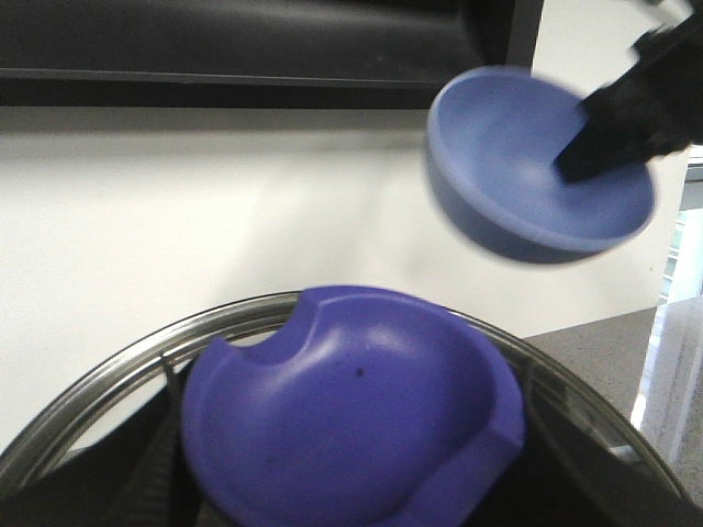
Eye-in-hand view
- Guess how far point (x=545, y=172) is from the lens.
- Roughly 15in.
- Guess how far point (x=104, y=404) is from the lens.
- Roughly 6in.
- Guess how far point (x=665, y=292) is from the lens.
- Roughly 33in.
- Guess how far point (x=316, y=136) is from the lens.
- Roughly 20in.
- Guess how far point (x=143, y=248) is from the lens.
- Roughly 18in.
